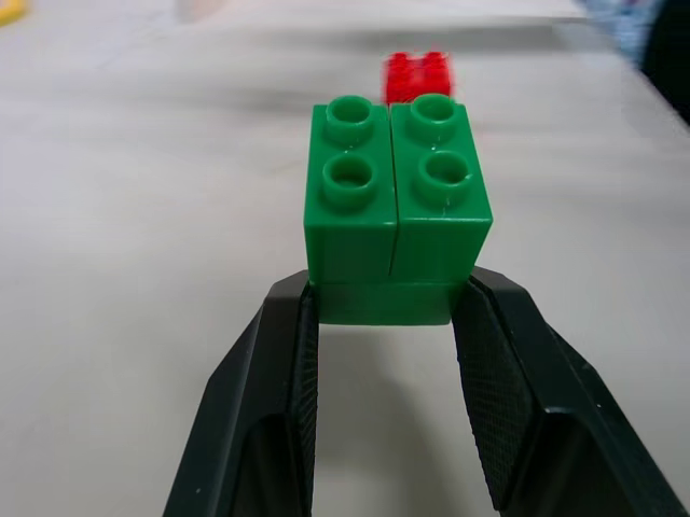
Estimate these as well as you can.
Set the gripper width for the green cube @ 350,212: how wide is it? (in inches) 0.6 inches.
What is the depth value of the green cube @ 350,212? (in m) 0.075 metres.
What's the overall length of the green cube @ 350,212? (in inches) 1.5 inches.
